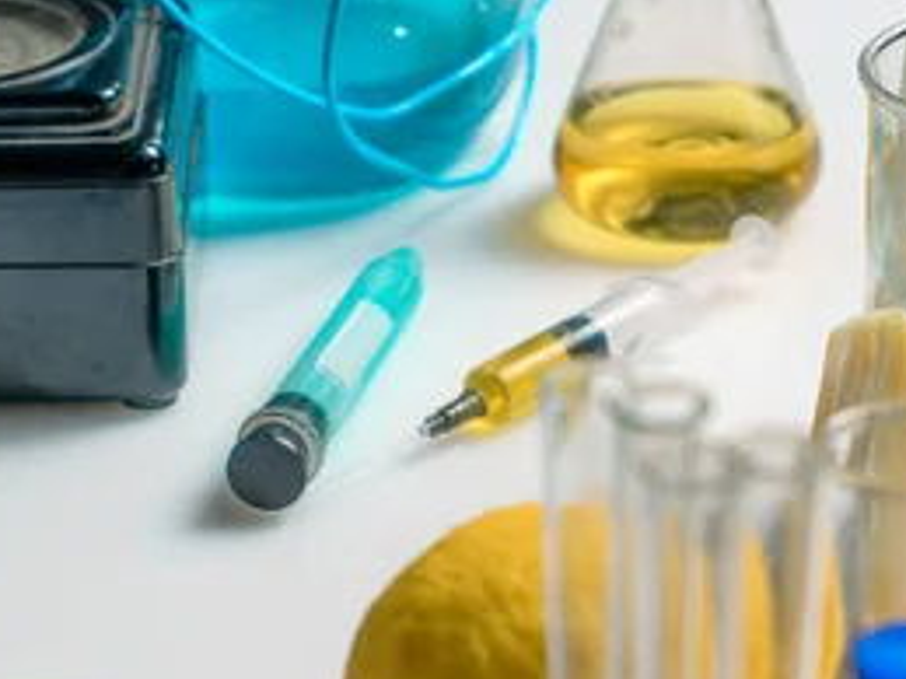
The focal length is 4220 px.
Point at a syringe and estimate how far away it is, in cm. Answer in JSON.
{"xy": [603, 330], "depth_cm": 86.0}
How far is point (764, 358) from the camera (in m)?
0.86
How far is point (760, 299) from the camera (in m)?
0.88
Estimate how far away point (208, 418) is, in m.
0.85
